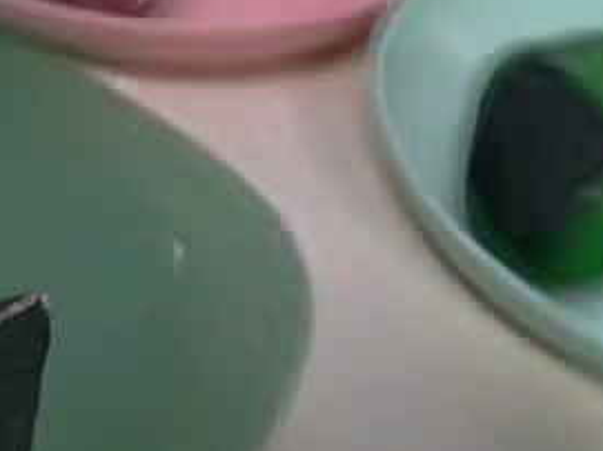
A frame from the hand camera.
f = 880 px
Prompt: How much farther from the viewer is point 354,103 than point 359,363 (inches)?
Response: ~2.5 inches

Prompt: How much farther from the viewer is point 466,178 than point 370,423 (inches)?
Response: ~1.7 inches

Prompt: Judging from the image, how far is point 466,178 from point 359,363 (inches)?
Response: ~2.4 inches

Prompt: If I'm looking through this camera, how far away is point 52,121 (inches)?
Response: ~9.1 inches

